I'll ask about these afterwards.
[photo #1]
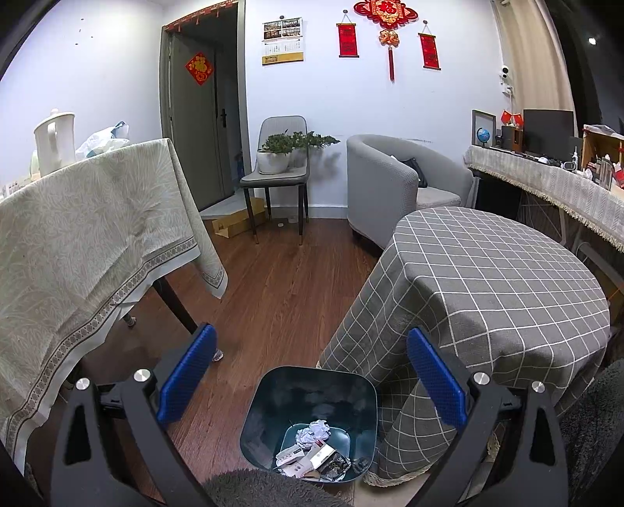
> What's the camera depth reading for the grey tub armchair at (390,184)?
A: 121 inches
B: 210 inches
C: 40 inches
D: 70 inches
C
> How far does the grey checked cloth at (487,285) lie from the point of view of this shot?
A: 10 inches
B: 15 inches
A
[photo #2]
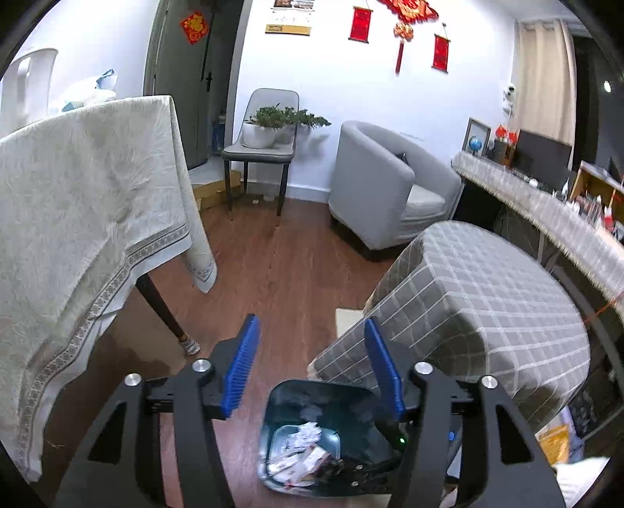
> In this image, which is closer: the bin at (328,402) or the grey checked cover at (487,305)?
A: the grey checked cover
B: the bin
A
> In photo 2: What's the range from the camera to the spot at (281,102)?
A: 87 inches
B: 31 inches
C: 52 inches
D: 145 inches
C
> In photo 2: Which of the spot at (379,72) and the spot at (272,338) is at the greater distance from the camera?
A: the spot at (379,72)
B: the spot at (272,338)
A
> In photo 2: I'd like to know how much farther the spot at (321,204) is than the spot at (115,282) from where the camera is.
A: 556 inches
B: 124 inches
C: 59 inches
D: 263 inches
C
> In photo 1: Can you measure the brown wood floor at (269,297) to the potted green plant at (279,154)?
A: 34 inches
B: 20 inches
A
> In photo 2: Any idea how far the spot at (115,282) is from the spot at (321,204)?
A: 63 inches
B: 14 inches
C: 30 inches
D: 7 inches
A
